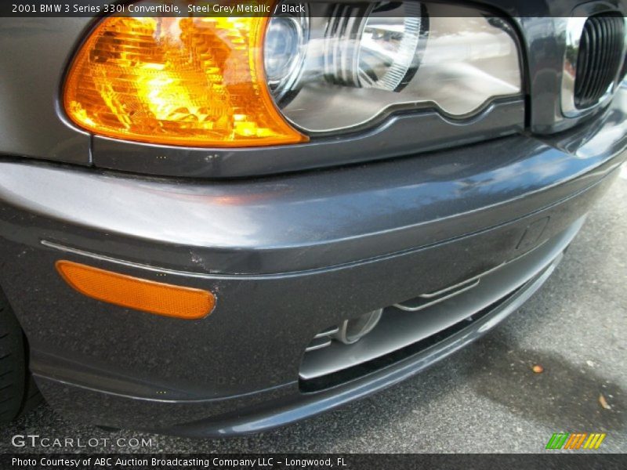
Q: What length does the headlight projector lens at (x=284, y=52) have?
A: It's about 8.6 cm long.
